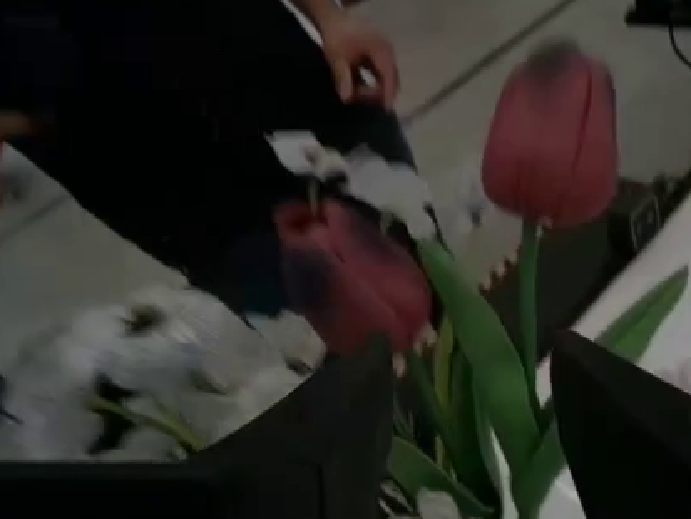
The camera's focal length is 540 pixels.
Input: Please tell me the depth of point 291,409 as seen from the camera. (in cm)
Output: 7.3
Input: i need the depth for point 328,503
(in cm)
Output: 6.3
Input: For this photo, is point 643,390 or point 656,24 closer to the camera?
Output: point 643,390
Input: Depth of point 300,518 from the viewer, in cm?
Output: 5.3
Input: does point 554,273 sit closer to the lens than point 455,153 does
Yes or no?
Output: yes
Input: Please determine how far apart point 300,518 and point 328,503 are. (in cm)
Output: 1.1
